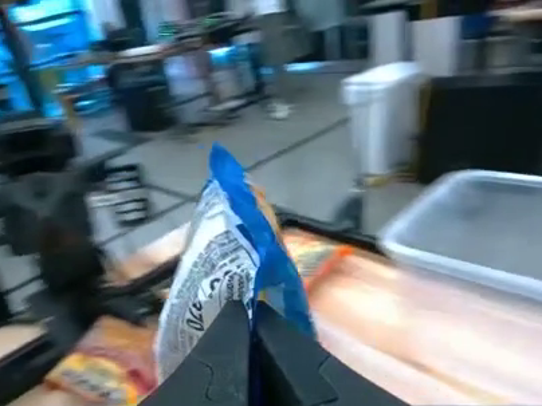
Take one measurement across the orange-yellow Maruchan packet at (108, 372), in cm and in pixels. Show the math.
True span ≈ 12.2 cm
Endpoints: (84, 399), (150, 327)
Apparent span = √((150 − 84)² + (399 − 327)²) = 98 px
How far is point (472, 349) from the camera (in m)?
0.459
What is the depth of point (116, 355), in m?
0.511
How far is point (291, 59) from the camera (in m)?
4.943
